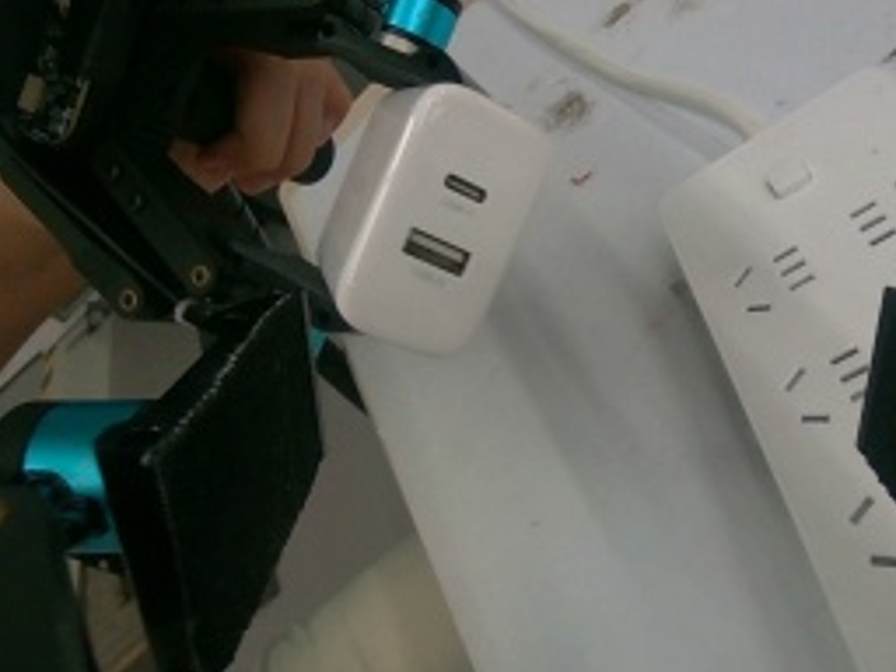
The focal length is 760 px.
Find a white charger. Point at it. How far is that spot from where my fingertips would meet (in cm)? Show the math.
Where the fingertips would meet: pixel (591, 421), depth: about 11.2 cm
White charger: pixel (442, 180), depth: about 14.9 cm
Ahead = object depth - fingertip depth = 14.9 - 11.2 = 3.7 cm
Right of the fingertips: about -2.6 cm
Down from the fingertips: about -4.5 cm
Straight-line distance = sqrt(ahead^2 + right^2 + down^2) = sqrt(3.7^2 + (-2.6)^2 + (-4.5)^2) = 6.4 cm
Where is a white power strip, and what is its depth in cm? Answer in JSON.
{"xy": [848, 208], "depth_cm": 22.7}
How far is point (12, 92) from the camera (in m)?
0.182
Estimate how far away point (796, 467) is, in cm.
19.9
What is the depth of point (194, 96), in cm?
22.2
